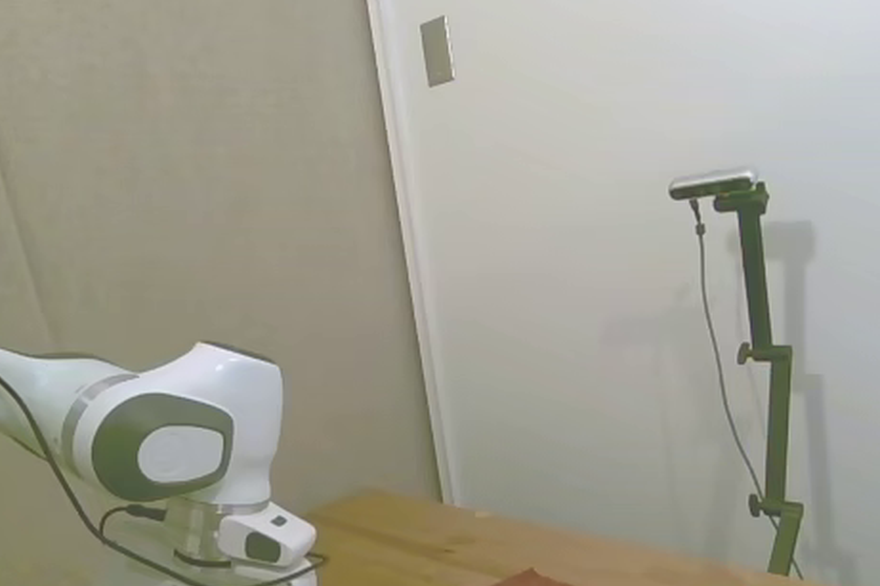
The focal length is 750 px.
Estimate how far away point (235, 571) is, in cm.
66.1
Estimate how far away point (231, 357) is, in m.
0.624
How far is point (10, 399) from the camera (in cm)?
59.1
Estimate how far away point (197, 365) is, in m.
0.612
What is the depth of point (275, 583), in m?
0.662
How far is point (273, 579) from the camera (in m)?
0.657
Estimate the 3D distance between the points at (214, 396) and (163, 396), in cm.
4.7
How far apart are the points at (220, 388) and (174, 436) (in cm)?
6.2
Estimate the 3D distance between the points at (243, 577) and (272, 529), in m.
0.055
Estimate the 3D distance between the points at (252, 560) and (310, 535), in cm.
5.6
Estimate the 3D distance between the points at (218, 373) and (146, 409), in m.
0.074
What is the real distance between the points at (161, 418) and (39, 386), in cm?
12.9
